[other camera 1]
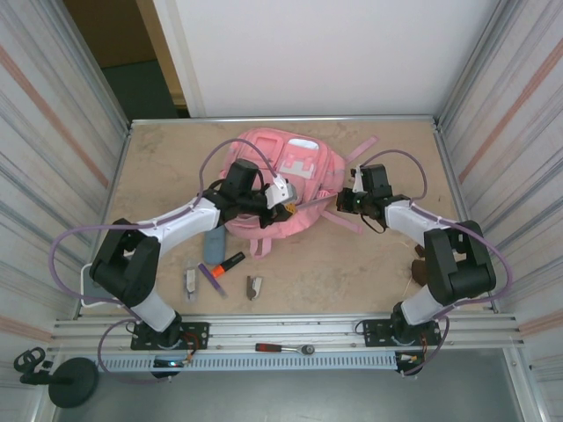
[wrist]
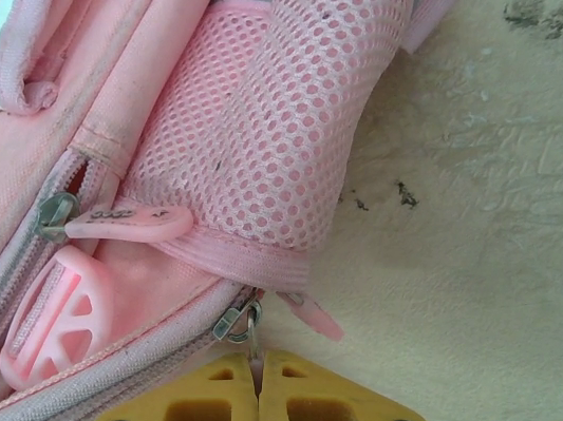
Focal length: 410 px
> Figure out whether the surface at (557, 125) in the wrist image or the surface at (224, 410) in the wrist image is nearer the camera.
The surface at (224, 410) in the wrist image
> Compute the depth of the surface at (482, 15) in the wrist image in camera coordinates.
15.0 cm
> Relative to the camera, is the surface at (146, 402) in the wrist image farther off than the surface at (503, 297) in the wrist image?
No
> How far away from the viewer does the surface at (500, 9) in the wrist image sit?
14.8 cm
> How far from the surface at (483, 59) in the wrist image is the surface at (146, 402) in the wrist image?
14.9 cm
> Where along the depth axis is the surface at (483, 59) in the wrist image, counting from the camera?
14.7 cm
